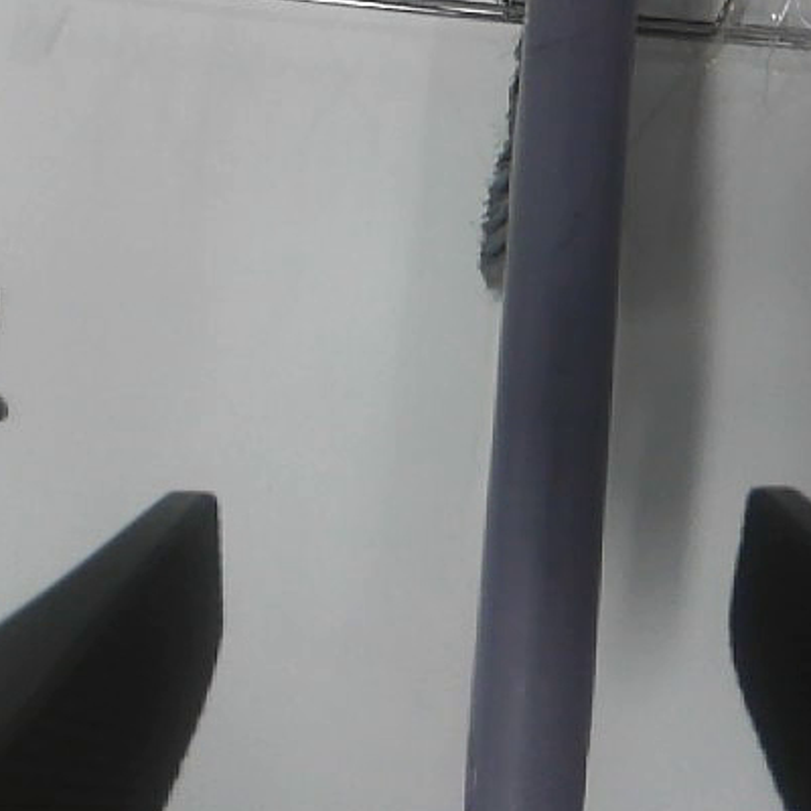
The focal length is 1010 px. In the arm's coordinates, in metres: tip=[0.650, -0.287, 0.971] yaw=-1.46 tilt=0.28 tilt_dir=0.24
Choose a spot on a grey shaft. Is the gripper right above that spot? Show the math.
Grey shaft: pixel (542, 568)
Spot straight below the gripper: (485, 332)
Error right in the image ≈ 0.012 m
Error up in the image ≈ -0.034 m
Image right, in the arm's axes = (cos(yaw), sin(yaw)) = (cos(-1.46), sin(-1.46)) = (0.111, -0.994)
Image up, in the arm's axes = (-sin(yaw), cos(yaw)) = (0.994, 0.111)
Move = error right * image right + error up * image up = 0.012 * (0.111, -0.994) + (-0.034) * (0.994, 0.111) = (-0.032, -0.016) m
New position = tip + move = (0.650, -0.287) + (-0.032, -0.016) = (0.618, -0.303) m
Distance to move = sqrt((-0.032)^2 + (-0.016)^2) = 0.036 m
Lined up (within 0.02 m)? 0.036 >= 0.02, so no
